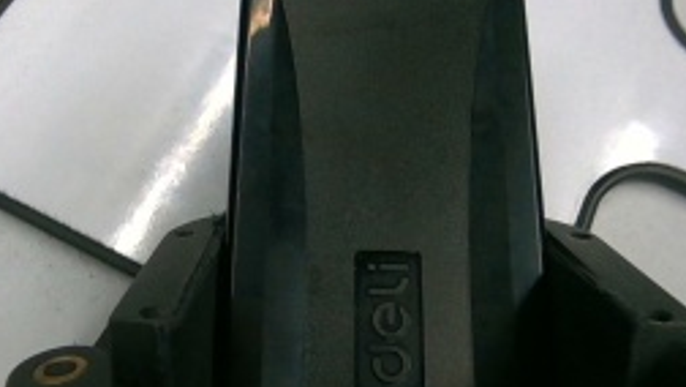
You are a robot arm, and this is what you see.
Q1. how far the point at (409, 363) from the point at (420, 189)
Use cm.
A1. 2.4 centimeters

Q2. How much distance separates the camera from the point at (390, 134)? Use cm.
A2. 8.4 centimeters

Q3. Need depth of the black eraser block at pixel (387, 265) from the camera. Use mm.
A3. 79 millimeters

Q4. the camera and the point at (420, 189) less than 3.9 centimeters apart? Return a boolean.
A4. false

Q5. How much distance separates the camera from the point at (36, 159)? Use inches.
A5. 5.6 inches

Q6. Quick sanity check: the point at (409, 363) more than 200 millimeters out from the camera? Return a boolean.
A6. false

